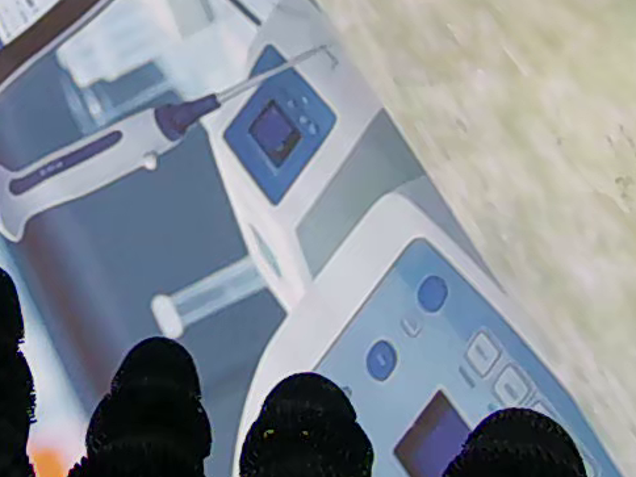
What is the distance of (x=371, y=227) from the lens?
0.70 m

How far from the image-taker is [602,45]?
306mm

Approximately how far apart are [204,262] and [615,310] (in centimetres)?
35.0

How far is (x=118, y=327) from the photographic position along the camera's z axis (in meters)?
0.67

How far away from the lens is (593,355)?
54.6 centimetres

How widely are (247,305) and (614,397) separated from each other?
0.934 ft

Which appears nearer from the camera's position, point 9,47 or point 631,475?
point 631,475

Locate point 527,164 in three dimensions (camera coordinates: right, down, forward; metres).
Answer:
(0.113, -0.044, 0.452)

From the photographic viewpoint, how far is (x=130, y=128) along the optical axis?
0.72m

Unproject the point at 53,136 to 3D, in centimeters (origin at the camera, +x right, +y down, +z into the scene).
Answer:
(-27.5, -10.6, 71.2)

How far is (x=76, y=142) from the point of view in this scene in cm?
71.2

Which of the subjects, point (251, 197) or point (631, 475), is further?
point (251, 197)

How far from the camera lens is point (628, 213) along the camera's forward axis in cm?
37.2

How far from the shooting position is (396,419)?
2.171ft

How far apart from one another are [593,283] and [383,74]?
0.25m

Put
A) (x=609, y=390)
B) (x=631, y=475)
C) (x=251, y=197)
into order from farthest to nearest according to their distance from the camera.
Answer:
(x=251, y=197)
(x=631, y=475)
(x=609, y=390)

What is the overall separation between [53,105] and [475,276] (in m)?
0.44

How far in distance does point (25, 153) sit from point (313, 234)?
308 mm

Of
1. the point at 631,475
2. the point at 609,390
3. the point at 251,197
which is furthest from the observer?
the point at 251,197

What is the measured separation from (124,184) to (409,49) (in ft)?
1.05

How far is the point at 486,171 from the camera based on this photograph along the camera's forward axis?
53.0 centimetres

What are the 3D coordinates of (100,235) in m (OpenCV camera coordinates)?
(-0.214, -0.001, 0.692)
